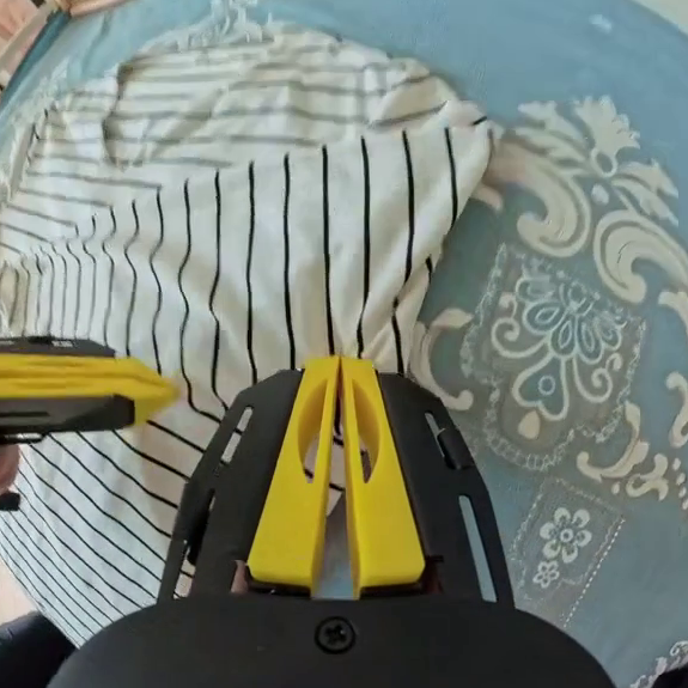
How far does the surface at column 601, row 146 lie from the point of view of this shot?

16.7 centimeters

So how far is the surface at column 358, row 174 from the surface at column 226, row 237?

8.9 centimeters

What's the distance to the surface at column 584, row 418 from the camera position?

15.8 centimeters

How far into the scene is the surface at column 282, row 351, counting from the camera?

18.1 centimeters

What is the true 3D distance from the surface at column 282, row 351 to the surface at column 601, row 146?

25.1 centimeters

